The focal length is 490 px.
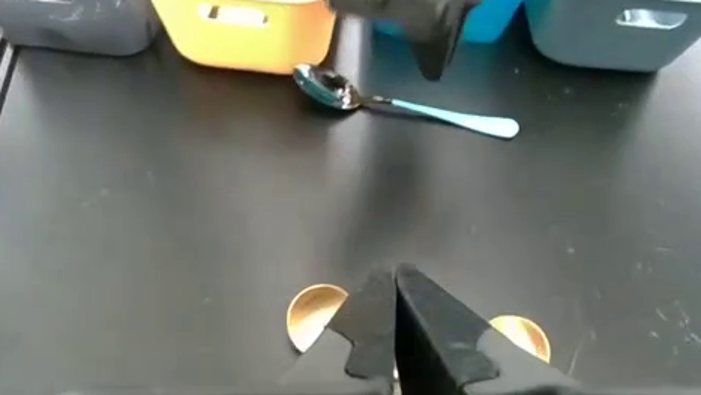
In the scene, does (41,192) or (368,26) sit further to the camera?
(368,26)

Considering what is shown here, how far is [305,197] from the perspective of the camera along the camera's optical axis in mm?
328

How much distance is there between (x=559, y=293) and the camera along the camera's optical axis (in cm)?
30.1

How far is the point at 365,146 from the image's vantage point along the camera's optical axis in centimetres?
35.5

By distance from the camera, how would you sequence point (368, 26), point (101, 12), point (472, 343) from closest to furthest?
point (472, 343) → point (101, 12) → point (368, 26)

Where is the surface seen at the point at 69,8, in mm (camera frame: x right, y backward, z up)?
(-200, -349, 135)

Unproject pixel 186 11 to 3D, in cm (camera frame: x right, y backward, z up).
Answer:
(-10.9, -32.8, 12.3)

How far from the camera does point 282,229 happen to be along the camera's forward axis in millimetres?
313

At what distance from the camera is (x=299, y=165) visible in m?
0.342

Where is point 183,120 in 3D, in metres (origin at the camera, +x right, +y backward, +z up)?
(-0.121, -0.357, 0.055)

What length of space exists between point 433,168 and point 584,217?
10.8cm

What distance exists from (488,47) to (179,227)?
0.293 meters

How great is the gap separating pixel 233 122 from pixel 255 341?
0.165 meters

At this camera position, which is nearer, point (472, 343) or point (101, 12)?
point (472, 343)

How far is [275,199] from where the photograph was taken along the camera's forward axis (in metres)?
0.325

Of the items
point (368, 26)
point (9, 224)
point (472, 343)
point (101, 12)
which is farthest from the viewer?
point (368, 26)

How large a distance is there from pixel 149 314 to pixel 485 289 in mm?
201

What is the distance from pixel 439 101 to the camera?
0.384 m

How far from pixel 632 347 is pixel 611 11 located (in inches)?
9.15

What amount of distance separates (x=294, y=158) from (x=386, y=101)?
8.8 cm

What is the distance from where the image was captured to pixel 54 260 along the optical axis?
29.0 centimetres

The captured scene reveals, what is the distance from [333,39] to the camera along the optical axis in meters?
0.415

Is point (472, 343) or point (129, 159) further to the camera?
point (129, 159)
